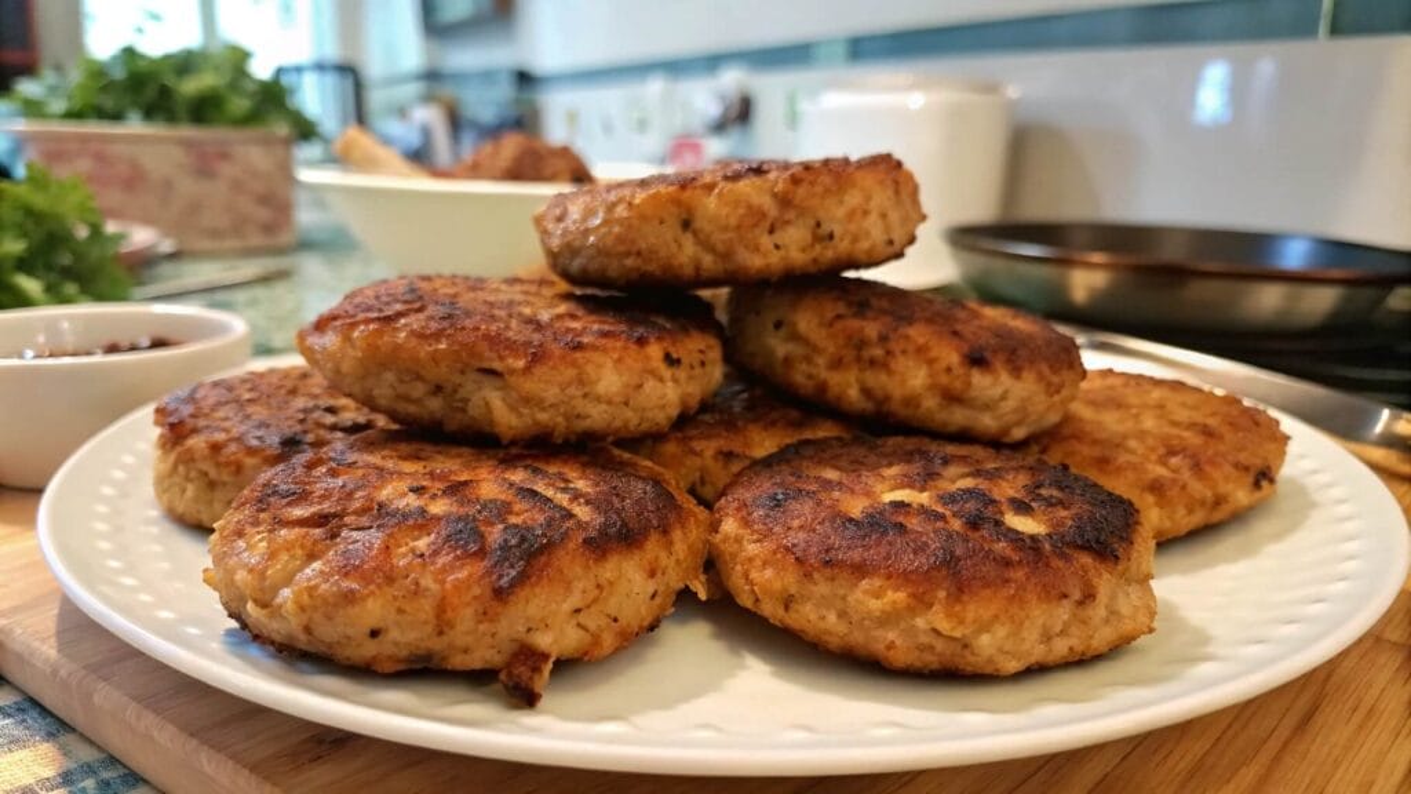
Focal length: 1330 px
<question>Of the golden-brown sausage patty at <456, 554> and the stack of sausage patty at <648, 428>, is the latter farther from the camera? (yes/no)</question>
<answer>Yes</answer>
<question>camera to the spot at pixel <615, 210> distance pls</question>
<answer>It's about 267 mm away.</answer>
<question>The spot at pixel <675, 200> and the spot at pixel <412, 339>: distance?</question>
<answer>That's roughly 58 mm.</answer>
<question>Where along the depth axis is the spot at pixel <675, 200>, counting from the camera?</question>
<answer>About 264 mm from the camera.</answer>
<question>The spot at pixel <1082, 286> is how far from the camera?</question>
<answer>383 mm.</answer>
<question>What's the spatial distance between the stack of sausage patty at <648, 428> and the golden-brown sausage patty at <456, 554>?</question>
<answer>Around 53 mm.</answer>
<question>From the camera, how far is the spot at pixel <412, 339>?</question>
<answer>Its depth is about 251 mm.</answer>
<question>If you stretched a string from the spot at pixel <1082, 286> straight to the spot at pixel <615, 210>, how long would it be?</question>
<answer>My estimate is 172 mm.</answer>
